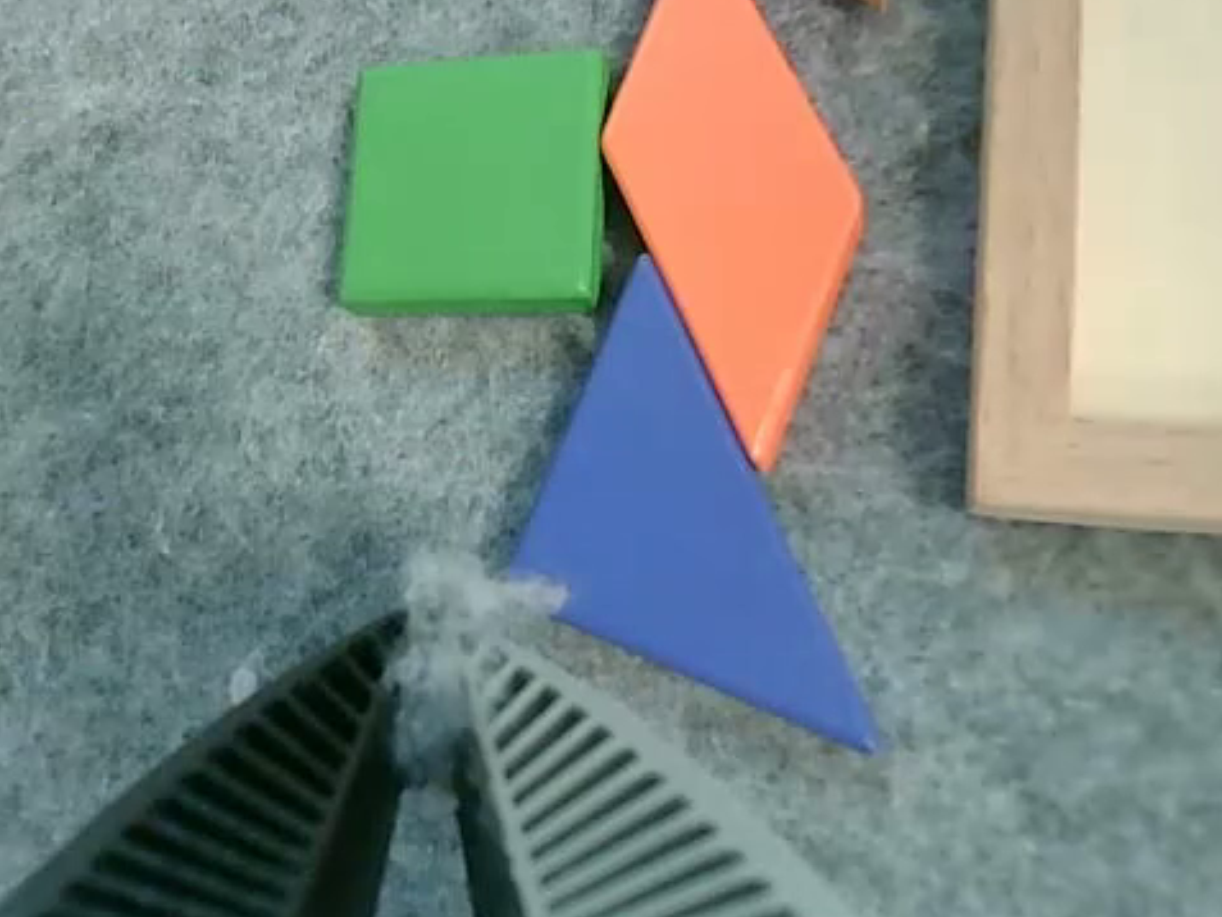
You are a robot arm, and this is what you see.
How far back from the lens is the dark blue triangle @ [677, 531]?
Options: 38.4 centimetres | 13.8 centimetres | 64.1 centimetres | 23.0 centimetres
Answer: 13.8 centimetres
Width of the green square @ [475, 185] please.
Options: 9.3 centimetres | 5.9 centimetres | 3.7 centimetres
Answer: 3.7 centimetres
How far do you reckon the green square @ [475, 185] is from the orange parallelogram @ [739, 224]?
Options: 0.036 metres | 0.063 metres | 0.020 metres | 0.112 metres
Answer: 0.036 metres
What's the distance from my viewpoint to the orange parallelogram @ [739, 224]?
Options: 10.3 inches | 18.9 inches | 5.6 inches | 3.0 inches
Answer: 5.6 inches
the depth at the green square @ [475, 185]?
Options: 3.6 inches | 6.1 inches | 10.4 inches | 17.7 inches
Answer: 6.1 inches
